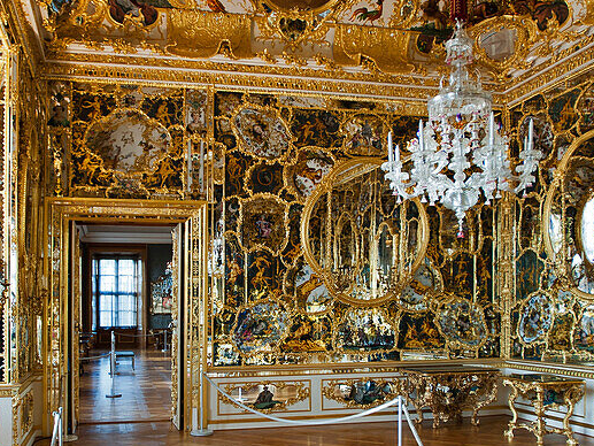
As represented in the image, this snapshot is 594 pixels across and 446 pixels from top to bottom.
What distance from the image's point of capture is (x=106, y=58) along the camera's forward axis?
334 inches

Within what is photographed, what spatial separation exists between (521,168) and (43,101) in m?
5.76

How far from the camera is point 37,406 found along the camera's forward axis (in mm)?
7909

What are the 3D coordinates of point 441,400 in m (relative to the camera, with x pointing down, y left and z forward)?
(2.34, -1.88, 8.75)

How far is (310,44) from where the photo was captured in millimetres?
9109

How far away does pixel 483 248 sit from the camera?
997 cm

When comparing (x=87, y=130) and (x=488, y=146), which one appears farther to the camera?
(x=87, y=130)

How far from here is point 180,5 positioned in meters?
8.40

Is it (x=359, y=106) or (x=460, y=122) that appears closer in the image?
(x=460, y=122)

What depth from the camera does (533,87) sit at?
31.4 feet

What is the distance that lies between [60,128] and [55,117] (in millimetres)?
147

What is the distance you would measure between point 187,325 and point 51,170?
2.63 meters

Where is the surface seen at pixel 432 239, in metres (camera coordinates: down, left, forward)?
(0.26, -1.92, 9.72)

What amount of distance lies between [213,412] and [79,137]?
12.9 feet

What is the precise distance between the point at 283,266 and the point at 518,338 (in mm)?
3496

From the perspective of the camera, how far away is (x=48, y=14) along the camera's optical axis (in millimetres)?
7704

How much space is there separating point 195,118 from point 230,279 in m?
2.18

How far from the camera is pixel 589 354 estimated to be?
8.28m

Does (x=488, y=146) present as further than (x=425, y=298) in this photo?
No

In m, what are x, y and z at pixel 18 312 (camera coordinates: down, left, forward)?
(0.96, 3.01, 6.95)

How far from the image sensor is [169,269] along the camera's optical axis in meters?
21.9
